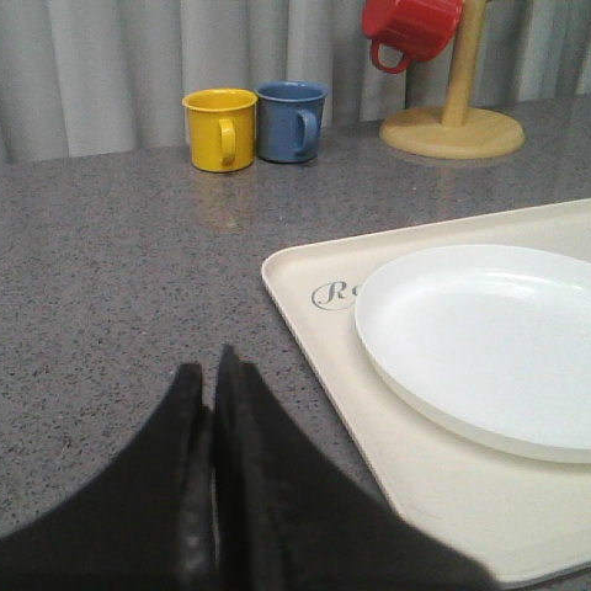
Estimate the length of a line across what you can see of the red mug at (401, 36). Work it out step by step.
Physical size ≈ 7.6 cm
Opposite edges: (368, 36), (451, 36)
Size in pixels = 451 - 368 = 83 px
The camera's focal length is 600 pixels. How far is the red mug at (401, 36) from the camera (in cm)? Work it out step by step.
Depth = focal length * physical size / size in pixels = 600 * 7.6 / 83 = 54.9 cm
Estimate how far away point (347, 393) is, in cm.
33.1
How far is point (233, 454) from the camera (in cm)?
9.4
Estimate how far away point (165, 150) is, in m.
0.68
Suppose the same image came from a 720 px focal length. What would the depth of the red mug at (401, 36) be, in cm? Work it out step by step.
Depth = focal length * physical size / size in pixels = 720 * 7.6 / 83 = 65.9 cm
